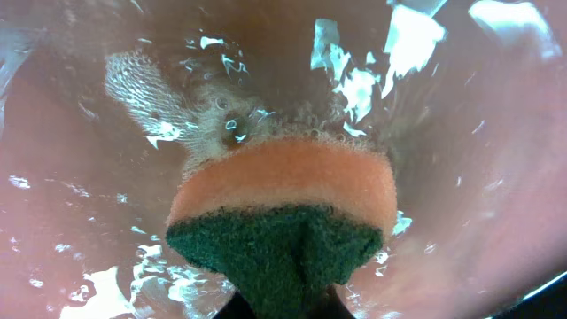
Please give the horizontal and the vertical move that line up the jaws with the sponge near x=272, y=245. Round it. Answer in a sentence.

Before approaching the sponge near x=272, y=245, the arm must first move 0 inches to the left and 1 inch up.

